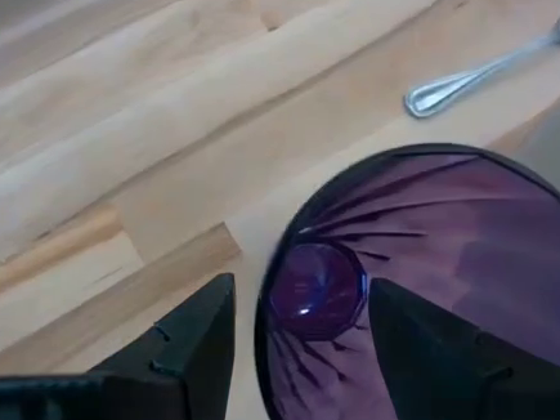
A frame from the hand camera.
**Question:** If you measured straight from point (496,349) to point (241,144) with a ruler, what would you get? A rough figure will do. Use a full sentence.
**Answer:** Point (496,349) and point (241,144) are 205 millimeters apart.

**Question:** State how much farther from the camera point (555,97) is than point (448,375). A rough figure will do. Use a full sentence.
**Answer:** From the camera, point (555,97) is more distant than point (448,375) by 213 millimeters.

**Question:** Report the depth value at point (241,144). A rough figure will do. Use a full sentence.
**Answer:** In camera coordinates, point (241,144) has a depth of 254 millimeters.

